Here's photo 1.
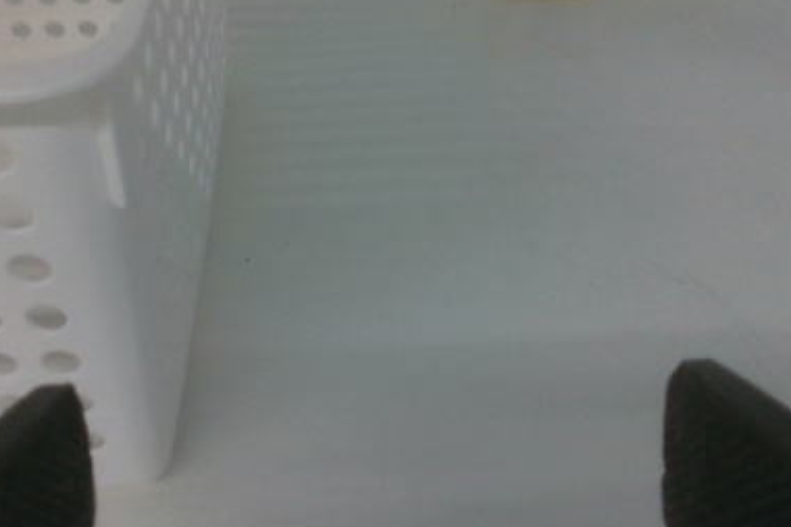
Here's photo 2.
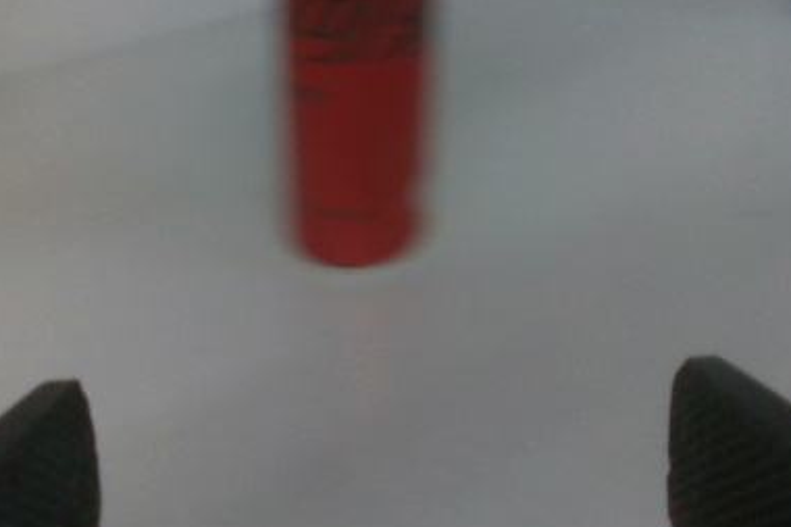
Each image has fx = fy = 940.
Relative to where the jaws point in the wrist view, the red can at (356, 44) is 0.4 inches up.
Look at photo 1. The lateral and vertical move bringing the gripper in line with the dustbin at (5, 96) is 2.7 inches left and 1.1 inches up.
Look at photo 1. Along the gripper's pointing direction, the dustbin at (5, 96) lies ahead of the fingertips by 2.8 inches.
